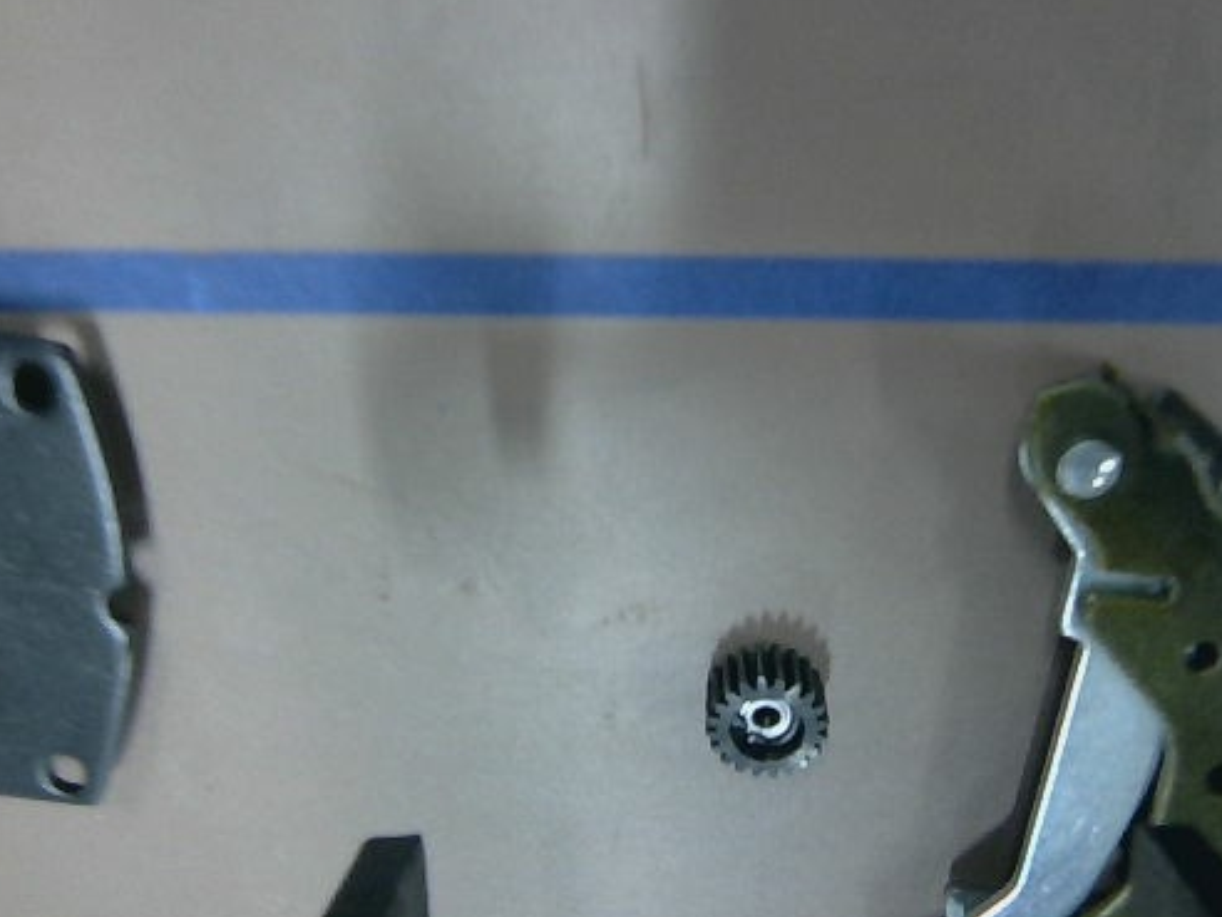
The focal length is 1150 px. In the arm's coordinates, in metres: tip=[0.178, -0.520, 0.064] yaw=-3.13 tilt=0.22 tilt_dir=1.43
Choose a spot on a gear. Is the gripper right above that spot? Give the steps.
Gear: pixel (766, 709)
Spot straight below the gripper: (762, 688)
Gap right in the image: about 0.000 m
Gap up in the image: about -0.006 m
Image right, in the arm's axes = (cos(yaw), sin(yaw)) = (cos(-3.13), sin(-3.13)) = (-1.000, -0.012)
Image up, in the arm's axes = (-sin(yaw), cos(yaw)) = (0.012, -1.000)
Move = gap right * image right + gap up * image up = 0.000 * (-1.000, -0.012) + (-0.006) * (0.012, -1.000) = (0.000, 0.006) m
Goal = tip + move = (0.178, -0.520) + (0.000, 0.006) = (0.178, -0.514) m
Length of the move = sqrt(0.000^2 + 0.006^2) = 0.006 m
Lined up (within 0.02 m)? 0.006 < 0.02, so yes
